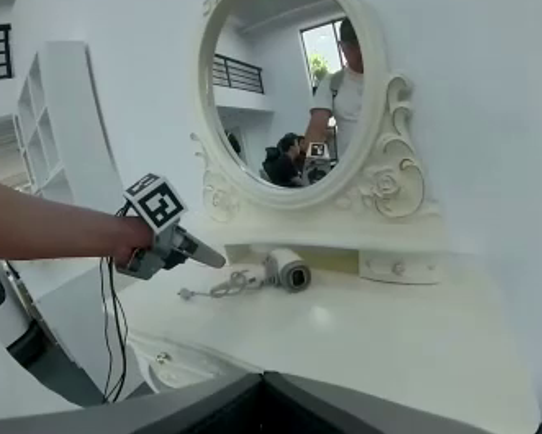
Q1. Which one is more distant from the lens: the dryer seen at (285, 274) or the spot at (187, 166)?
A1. spot at (187, 166)

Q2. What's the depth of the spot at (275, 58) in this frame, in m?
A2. 0.659

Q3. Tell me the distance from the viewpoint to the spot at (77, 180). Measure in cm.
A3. 103.7

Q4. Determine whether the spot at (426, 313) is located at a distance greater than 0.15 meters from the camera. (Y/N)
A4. Y

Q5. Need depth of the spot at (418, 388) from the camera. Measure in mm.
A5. 248

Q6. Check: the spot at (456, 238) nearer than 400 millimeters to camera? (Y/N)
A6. N

